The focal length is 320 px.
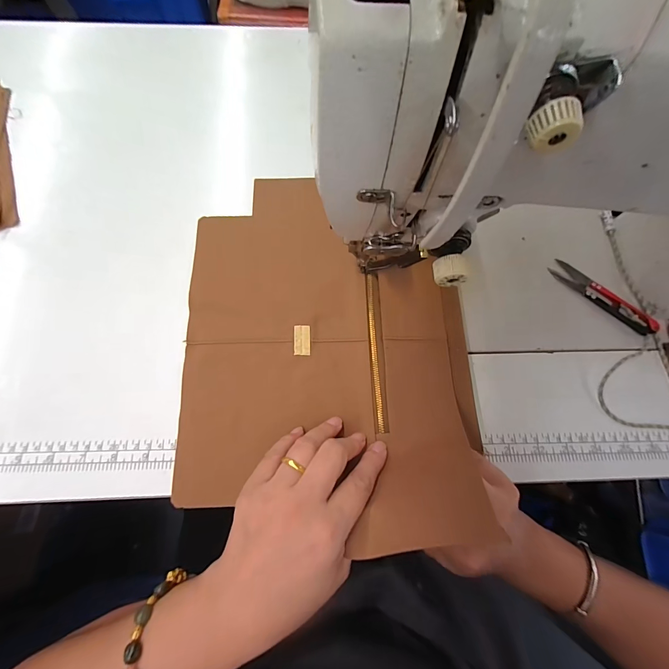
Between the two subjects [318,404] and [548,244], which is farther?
[548,244]

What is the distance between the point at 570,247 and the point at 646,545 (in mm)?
488

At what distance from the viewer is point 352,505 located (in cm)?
21.6

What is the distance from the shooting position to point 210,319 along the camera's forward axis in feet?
0.982

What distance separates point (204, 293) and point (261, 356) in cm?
8.3

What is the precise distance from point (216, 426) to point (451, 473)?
7.40 inches

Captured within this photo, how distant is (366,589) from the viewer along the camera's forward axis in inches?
13.31

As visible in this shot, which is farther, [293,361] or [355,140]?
[293,361]

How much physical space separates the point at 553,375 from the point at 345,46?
312 mm

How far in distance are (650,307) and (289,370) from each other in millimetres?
346

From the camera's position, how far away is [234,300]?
0.307 metres

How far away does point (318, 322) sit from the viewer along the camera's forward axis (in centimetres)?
30.2

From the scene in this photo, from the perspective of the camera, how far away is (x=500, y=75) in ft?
0.366

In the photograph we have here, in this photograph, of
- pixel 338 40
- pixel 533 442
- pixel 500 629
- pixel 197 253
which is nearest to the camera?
pixel 338 40

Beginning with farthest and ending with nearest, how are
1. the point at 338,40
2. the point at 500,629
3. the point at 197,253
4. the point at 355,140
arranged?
the point at 500,629 > the point at 197,253 > the point at 355,140 > the point at 338,40

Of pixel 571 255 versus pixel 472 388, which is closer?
pixel 472 388

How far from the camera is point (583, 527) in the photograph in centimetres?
64.3

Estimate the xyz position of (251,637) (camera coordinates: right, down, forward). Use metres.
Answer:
(-0.050, 0.182, 0.194)

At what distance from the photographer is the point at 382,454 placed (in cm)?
25.8

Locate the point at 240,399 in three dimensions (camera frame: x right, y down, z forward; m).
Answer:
(-0.082, 0.057, 0.280)

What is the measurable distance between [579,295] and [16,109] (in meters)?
0.626

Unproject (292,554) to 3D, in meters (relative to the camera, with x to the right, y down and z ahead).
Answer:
(-0.026, 0.134, 0.197)

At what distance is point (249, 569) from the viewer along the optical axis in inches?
7.88
